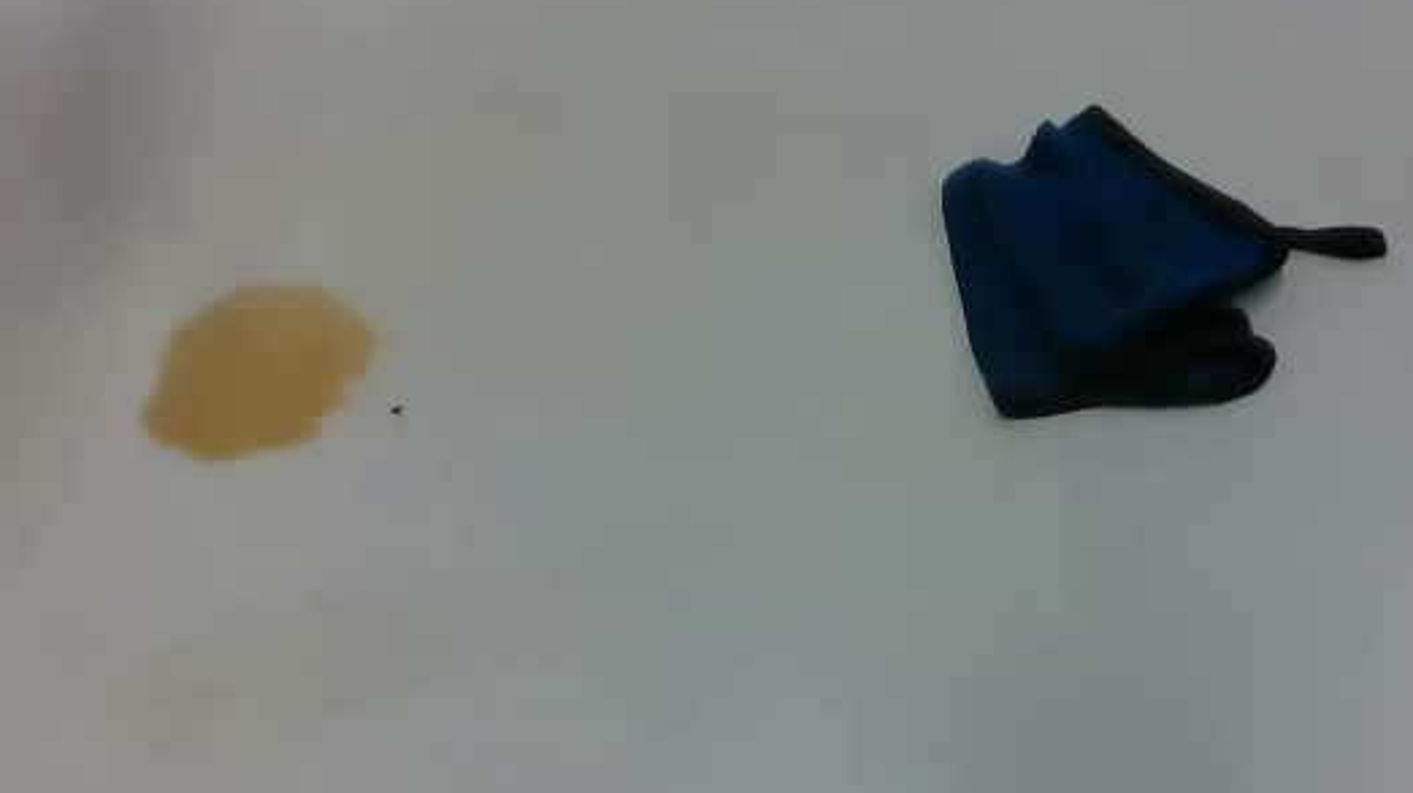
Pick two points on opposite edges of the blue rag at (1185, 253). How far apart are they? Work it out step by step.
Actual size ≈ 16.1 cm
Edges: (955, 270), (1384, 239)
Size in the image = √((1384 − 955)² + (270 − 239)²) = 430 px
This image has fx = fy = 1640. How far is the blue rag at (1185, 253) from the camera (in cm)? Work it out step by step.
Depth = focal length × actual size ÷ size in the image = 1640 × 16.1 ÷ 430 = 61.4 cm
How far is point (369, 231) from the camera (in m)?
0.65
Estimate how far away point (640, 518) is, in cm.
56.8
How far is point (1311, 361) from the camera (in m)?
0.59
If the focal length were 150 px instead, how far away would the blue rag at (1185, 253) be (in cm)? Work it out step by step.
Depth = focal length × actual size ÷ size in the image = 150 × 16.1 ÷ 430 = 5.6 cm
